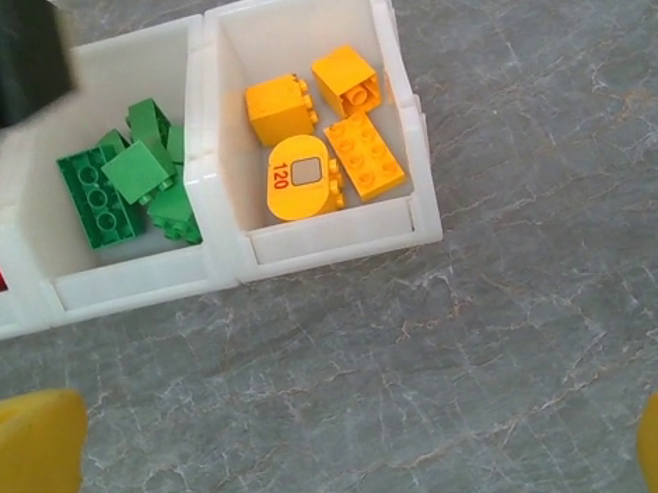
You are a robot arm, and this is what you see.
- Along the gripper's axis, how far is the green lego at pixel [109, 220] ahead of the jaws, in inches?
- Projected onto the approach axis, the distance from the fingertips to the green lego at pixel [109, 220] comes to 10.0 inches.
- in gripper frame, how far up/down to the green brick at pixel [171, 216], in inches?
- The up/down offset of the green brick at pixel [171, 216] from the tool axis, in gripper coordinates, is 3.1 inches down.
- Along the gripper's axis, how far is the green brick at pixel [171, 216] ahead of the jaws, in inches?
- Projected onto the approach axis, the distance from the fingertips to the green brick at pixel [171, 216] comes to 9.4 inches.
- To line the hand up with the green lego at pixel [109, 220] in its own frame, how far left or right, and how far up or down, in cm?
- The in-plane displacement from the gripper axis to the green lego at pixel [109, 220] amounts to 16.8 centimeters left and 9.0 centimeters down.
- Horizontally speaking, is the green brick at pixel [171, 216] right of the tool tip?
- no
